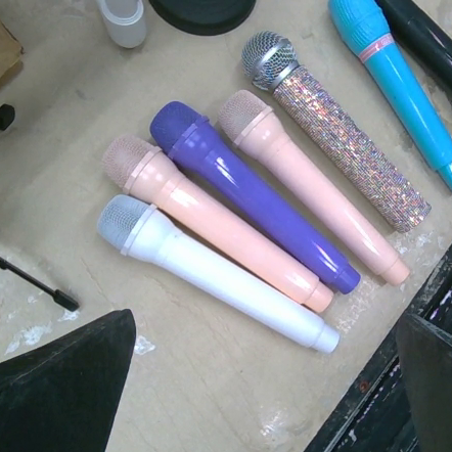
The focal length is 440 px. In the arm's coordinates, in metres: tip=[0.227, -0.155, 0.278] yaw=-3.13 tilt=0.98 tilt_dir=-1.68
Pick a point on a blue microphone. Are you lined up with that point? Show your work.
Blue microphone: pixel (385, 61)
Going straight down, the gripper lands at: (224, 308)
Error right in the image ≈ 0.148 m
Error up in the image ≈ 0.240 m
Image right, in the arm's axes = (cos(yaw), sin(yaw)) = (cos(-3.13), sin(-3.13)) = (-1.000, -0.012)
Image up, in the arm's axes = (-sin(yaw), cos(yaw)) = (0.012, -1.000)
Move = error right · image right + error up · image up = 0.148 · (-1.000, -0.012) + 0.240 · (0.012, -1.000) = (-0.145, -0.242) m
Goal = tip + move = (0.227, -0.155) + (-0.145, -0.242) = (0.082, -0.397) m
Length of the move = √((-0.145)² + (-0.242)²) = 0.282 m
Lined up (within 0.02 m)? 0.282 ≥ 0.02, so no
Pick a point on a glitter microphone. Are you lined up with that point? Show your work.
Glitter microphone: pixel (276, 74)
Going straight down, the gripper lands at: (224, 308)
Error right in the image ≈ 0.039 m
Error up in the image ≈ 0.211 m
Image right, in the arm's axes = (cos(yaw), sin(yaw)) = (cos(-3.13), sin(-3.13)) = (-1.000, -0.012)
Image up, in the arm's axes = (-sin(yaw), cos(yaw)) = (0.012, -1.000)
Move = error right · image right + error up · image up = 0.039 · (-1.000, -0.012) + 0.211 · (0.012, -1.000) = (-0.036, -0.211) m
Goal = tip + move = (0.227, -0.155) + (-0.036, -0.211) = (0.191, -0.366) m
Length of the move = √((-0.036)² + (-0.211)²) = 0.214 m
Lined up (within 0.02 m)? 0.214 ≥ 0.02, so no
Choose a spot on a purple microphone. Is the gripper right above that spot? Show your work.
Purple microphone: pixel (192, 143)
Going straight down, the gripper lands at: (224, 308)
Error right in the image ≈ -0.032 m
Error up in the image ≈ 0.139 m
Image right, in the arm's axes = (cos(yaw), sin(yaw)) = (cos(-3.13), sin(-3.13)) = (-1.000, -0.012)
Image up, in the arm's axes = (-sin(yaw), cos(yaw)) = (0.012, -1.000)
Move = error right · image right + error up · image up = -0.032 · (-1.000, -0.012) + 0.139 · (0.012, -1.000) = (0.034, -0.139) m
Goal = tip + move = (0.227, -0.155) + (0.034, -0.139) = (0.261, -0.294) m
Length of the move = √(0.034² + (-0.139)²) = 0.143 m
Lined up (within 0.02 m)? 0.143 ≥ 0.02, so no
